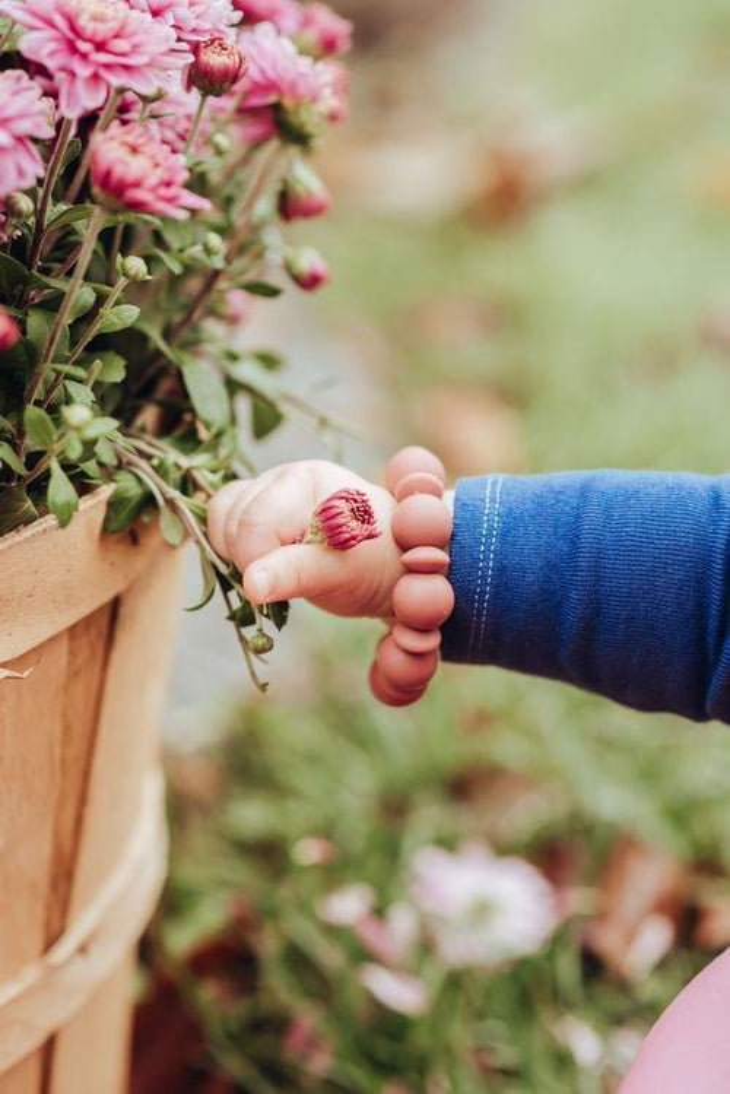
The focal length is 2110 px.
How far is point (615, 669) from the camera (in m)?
0.555
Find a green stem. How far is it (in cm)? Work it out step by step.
Location: (64, 308)
Opposite edges: (21, 457), (102, 209)
Span in the image = sqrt((102 - 21)^2 + (457 - 209)^2) = 261 px
Actual span ≈ 5.8 cm
Depth = focal length * actual span / span in the image = 2110 * 5.8 / 261 = 46.9 cm
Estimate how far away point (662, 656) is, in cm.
54.7
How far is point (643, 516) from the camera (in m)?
0.546
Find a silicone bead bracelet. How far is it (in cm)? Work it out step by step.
Location: (416, 582)
Opposite edges: (405, 704), (425, 450)
Span in the image = sqrt((425 - 405)^2 + (704 - 450)^2) = 255 px
Actual span ≈ 6.6 cm
Depth = focal length * actual span / span in the image = 2110 * 6.6 / 255 = 54.6 cm
